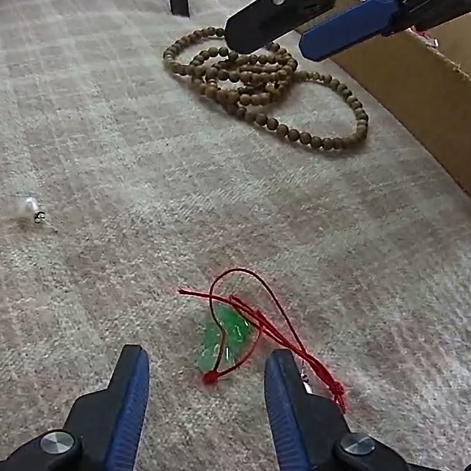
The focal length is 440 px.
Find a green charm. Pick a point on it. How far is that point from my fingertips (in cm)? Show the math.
Where the fingertips would meet: pixel (201, 363), depth ≈ 13.1 cm
Green charm: pixel (238, 331), depth ≈ 15.5 cm
Ahead = object depth - fingertip depth = 15.5 - 13.1 = 2.4 cm
Right of the fingertips ≈ 1.3 cm
Down from the fingertips ≈ -0.5 cm
Distance = √(ahead² + right² + down²) = √(2.4² + 1.3² + (-0.5)²) = 2.8 cm
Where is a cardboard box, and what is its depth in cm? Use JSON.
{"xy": [449, 95], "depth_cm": 22.1}
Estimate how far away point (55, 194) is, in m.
0.177
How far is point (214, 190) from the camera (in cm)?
19.4
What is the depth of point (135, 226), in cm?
17.5
